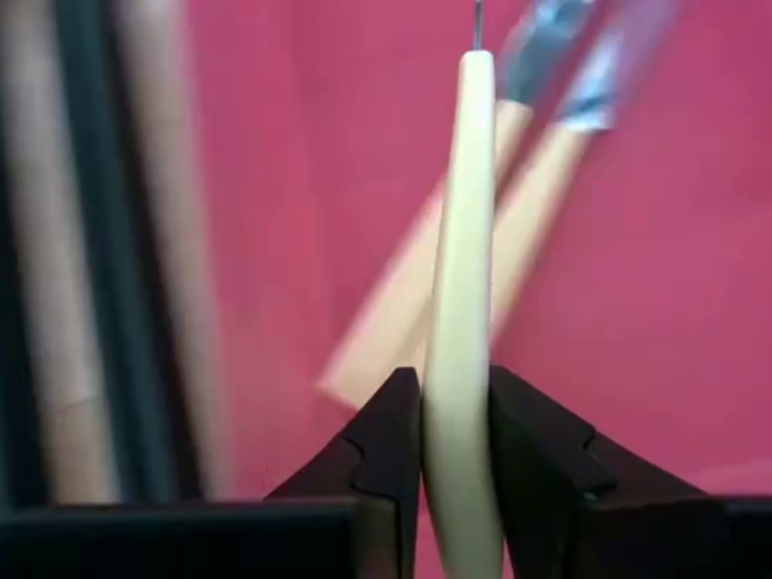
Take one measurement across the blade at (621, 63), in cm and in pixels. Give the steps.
Physical size ≈ 1.8 cm
Edge pixels: (594, 48), (640, 74)
Apparent size = sqrt((640 - 594)^2 + (74 - 48)^2) = 53 px
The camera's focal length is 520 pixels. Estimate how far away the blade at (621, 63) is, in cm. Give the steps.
Depth = focal length * physical size / apparent size = 520 * 1.8 / 53 = 17.7 cm
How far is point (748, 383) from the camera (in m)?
0.157
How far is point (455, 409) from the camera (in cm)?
9.0
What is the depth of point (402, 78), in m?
0.186
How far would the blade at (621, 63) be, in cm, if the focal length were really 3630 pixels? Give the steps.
Depth = focal length * physical size / apparent size = 3630 * 1.8 / 53 = 123.3 cm
